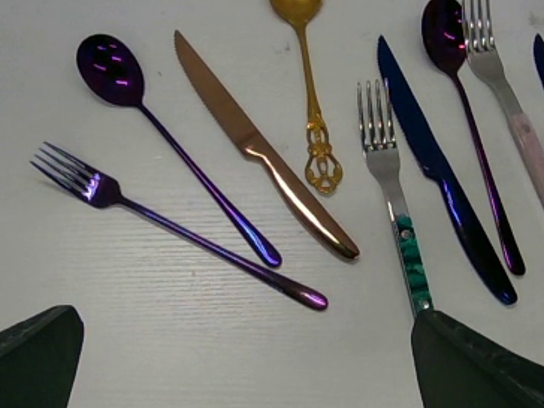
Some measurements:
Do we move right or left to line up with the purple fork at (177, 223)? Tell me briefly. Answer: The purple fork at (177, 223)? left.
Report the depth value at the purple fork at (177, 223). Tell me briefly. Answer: 38.7 centimetres.
